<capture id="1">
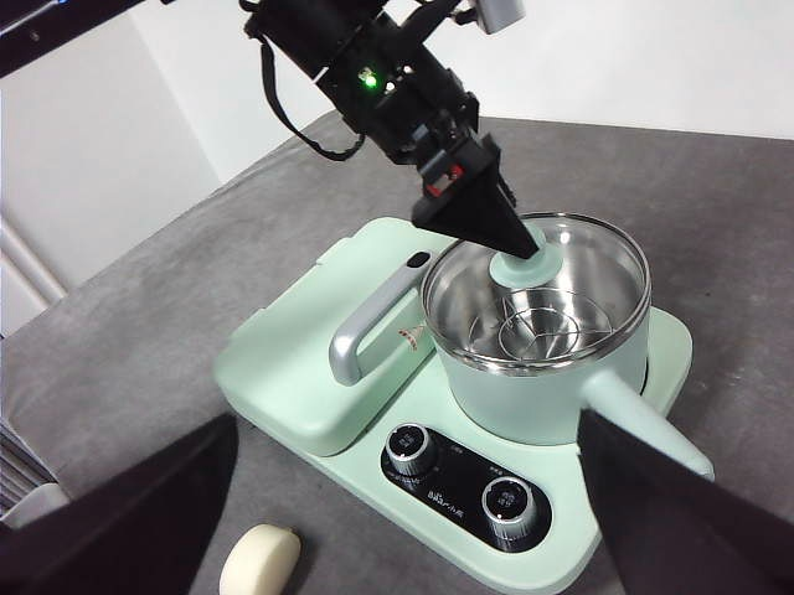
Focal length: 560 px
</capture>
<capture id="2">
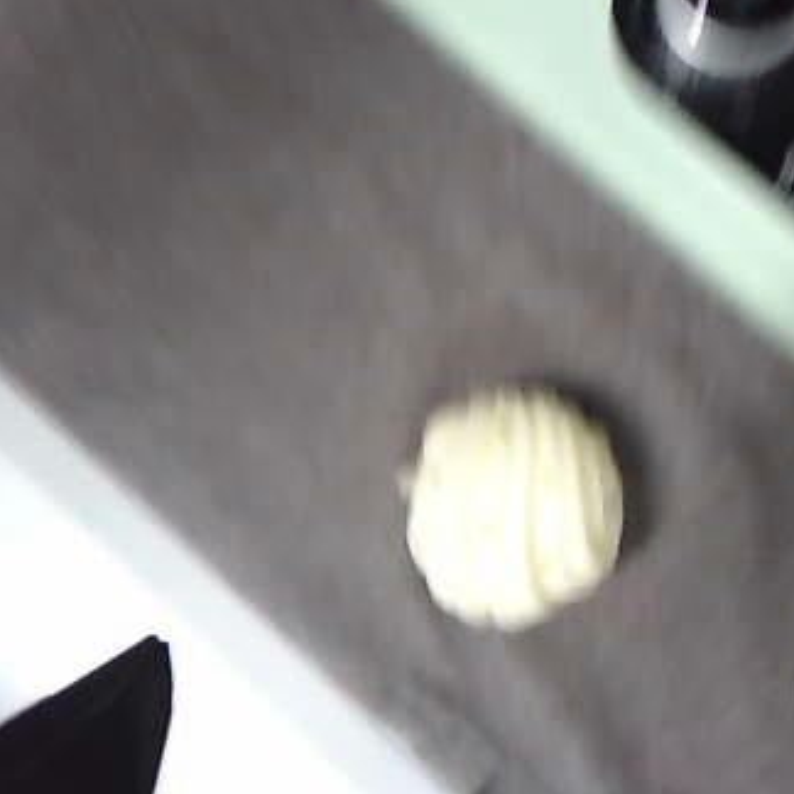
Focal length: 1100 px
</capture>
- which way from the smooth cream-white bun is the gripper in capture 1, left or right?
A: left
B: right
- B: right
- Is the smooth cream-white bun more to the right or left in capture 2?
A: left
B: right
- B: right
